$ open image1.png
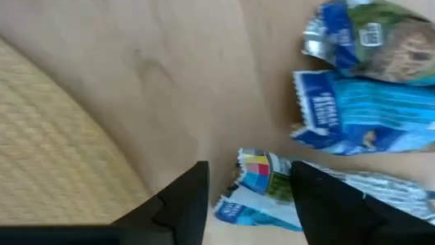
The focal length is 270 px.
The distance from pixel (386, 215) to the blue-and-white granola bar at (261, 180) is 0.048 m.
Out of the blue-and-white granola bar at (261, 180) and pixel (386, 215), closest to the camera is pixel (386, 215).
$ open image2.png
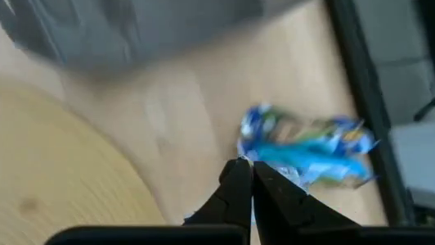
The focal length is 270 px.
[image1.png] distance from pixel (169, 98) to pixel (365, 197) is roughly 0.077 m
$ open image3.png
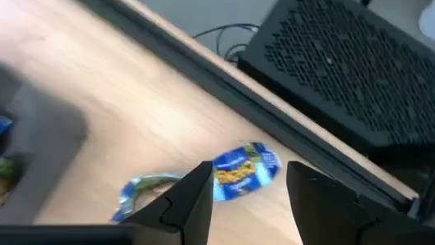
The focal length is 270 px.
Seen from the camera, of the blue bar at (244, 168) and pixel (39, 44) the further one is pixel (39, 44).
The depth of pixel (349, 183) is 0.207 m.
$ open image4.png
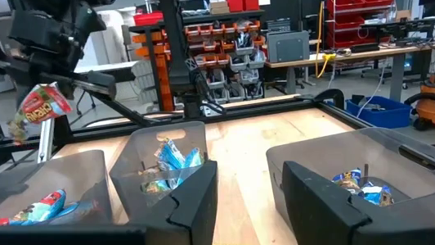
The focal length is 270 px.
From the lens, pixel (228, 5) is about 2.228 m away.
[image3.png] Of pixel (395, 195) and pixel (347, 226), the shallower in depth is pixel (347, 226).
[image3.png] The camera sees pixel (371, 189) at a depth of 0.209 m.
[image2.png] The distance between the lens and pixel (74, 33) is 0.189 m.
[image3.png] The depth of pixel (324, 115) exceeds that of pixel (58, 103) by 0.290 m.
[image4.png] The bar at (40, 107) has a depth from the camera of 0.309 m.
